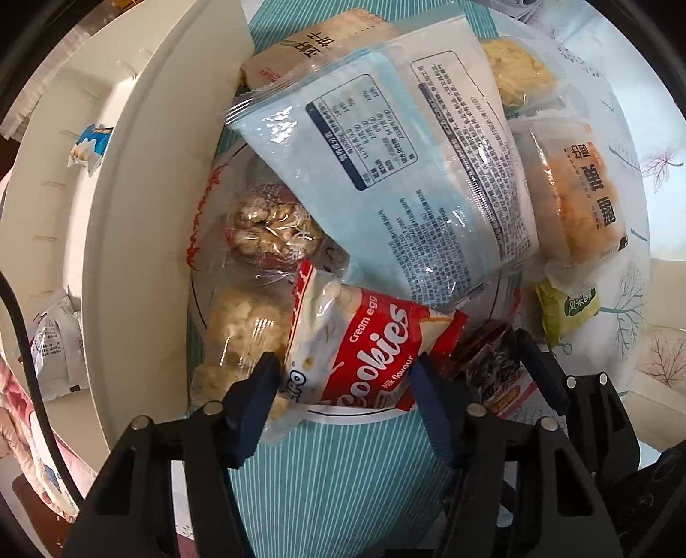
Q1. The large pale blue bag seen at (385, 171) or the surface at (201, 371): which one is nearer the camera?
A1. Of the large pale blue bag seen at (385, 171) and the surface at (201, 371), the lower depth value goes to the large pale blue bag seen at (385, 171).

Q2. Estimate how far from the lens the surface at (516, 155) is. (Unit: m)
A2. The distance from the camera to the surface at (516, 155) is 0.096 metres.

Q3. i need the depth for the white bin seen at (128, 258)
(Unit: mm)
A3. From where the picture was taken, the white bin seen at (128, 258) is about 85 millimetres away.

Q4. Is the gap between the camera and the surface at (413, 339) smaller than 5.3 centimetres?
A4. No.

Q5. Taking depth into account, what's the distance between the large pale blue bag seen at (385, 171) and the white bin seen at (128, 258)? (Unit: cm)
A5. The real-world distance between the large pale blue bag seen at (385, 171) and the white bin seen at (128, 258) is approximately 11.6 centimetres.

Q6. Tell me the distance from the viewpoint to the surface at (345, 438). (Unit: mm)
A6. The surface at (345, 438) is at a depth of 157 millimetres.

